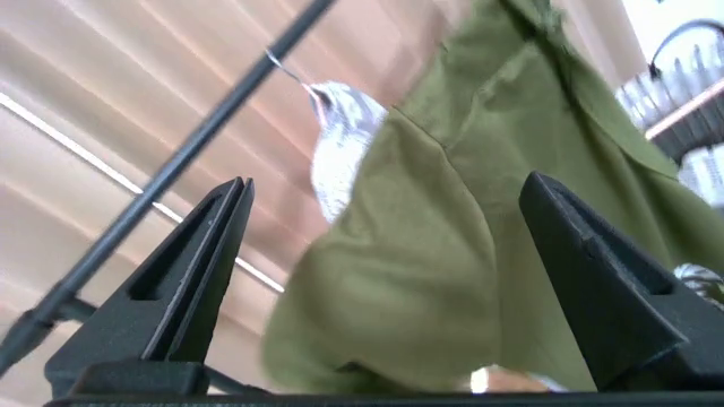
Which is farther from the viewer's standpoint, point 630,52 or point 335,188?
point 630,52

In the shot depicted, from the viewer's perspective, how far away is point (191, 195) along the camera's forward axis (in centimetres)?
71.5

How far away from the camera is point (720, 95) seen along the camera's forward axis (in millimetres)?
883

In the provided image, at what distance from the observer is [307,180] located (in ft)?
2.672

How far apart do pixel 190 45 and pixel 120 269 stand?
0.439 meters

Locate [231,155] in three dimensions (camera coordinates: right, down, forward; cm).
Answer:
(-25.4, -10.0, 74.4)

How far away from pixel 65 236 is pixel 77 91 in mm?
253

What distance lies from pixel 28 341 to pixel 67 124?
355 mm

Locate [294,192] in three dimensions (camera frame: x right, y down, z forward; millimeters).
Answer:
(-138, -27, 811)

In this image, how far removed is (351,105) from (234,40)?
12.39 inches

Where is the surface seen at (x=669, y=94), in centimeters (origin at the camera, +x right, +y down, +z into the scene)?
(76.6, -27.3, 89.9)

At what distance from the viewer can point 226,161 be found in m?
0.743

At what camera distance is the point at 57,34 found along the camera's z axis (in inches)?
23.18

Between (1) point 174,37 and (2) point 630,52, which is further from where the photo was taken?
(2) point 630,52

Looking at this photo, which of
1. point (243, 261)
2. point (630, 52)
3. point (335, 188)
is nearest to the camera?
point (335, 188)

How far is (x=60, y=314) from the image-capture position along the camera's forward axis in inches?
16.33

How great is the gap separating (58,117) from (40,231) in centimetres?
19.7

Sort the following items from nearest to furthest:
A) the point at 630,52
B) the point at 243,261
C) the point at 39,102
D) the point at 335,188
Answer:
the point at 335,188 → the point at 39,102 → the point at 243,261 → the point at 630,52

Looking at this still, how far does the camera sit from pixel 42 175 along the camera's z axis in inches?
23.80

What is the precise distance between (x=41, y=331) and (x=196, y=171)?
0.375m

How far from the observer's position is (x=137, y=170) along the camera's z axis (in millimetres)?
660

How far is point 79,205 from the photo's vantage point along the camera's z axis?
63.8 centimetres
